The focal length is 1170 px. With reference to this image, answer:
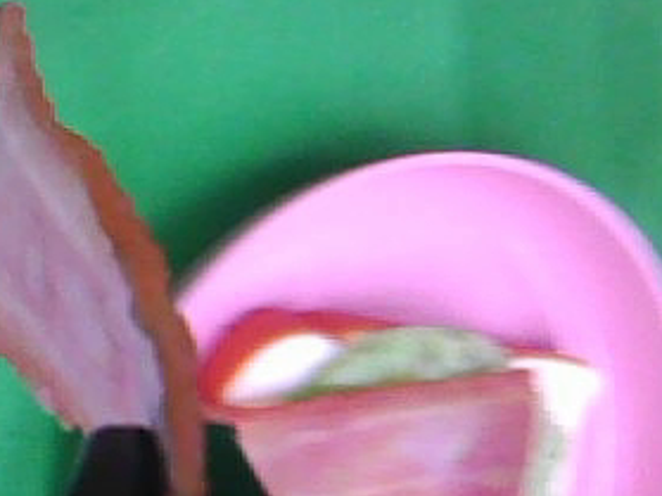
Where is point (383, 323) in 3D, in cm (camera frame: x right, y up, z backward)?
(1.4, -2.1, -33.7)

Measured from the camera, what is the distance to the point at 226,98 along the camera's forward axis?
1.055 ft

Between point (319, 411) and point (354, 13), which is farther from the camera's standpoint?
point (354, 13)

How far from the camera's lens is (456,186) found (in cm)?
34.0

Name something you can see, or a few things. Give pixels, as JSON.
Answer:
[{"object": "strip", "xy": [62, 264]}]

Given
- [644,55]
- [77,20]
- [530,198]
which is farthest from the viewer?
[644,55]

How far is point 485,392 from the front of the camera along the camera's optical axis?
339 mm

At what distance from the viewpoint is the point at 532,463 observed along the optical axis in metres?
0.36

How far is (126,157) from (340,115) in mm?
70

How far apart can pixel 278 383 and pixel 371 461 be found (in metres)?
0.03

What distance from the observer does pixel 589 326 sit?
0.39 metres

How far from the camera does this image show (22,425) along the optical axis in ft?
0.97

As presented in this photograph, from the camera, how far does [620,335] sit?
0.39 metres

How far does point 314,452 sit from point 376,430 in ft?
0.07

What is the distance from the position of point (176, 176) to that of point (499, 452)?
0.393 feet

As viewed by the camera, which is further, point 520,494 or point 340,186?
point 520,494

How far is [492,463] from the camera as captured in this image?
0.34m

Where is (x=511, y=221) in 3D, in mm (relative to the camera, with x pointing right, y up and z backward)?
(53, 8, -360)
